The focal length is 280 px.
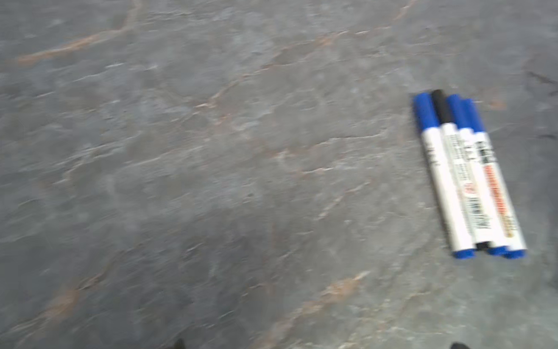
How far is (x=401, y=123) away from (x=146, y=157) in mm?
207

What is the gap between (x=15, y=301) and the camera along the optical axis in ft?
0.558

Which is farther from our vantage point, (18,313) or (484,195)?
(484,195)

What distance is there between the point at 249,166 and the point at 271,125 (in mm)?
38

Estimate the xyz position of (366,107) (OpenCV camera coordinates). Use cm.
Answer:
(7.8, -5.4, 25.2)

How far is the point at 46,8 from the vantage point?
0.836ft

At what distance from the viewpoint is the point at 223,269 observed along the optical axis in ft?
0.609

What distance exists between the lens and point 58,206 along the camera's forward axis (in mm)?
193

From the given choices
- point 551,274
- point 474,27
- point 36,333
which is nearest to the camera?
point 36,333

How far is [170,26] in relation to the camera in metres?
0.262

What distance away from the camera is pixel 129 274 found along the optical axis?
0.180 meters

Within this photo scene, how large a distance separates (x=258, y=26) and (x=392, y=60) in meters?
0.130

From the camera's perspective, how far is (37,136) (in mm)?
211

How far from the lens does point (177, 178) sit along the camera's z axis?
0.683 ft

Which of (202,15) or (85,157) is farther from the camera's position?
(202,15)

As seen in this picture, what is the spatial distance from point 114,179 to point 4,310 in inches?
3.37

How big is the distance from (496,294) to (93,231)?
28.5 cm

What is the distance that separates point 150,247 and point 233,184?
0.065 m

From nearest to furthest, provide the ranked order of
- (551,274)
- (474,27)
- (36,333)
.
(36,333)
(551,274)
(474,27)

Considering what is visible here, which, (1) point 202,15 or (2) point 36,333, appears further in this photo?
(1) point 202,15

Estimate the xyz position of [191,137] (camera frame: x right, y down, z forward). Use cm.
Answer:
(-6.3, -2.5, 22.3)

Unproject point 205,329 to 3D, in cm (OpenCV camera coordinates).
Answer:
(-4.4, 8.7, 17.1)

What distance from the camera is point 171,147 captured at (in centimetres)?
21.7
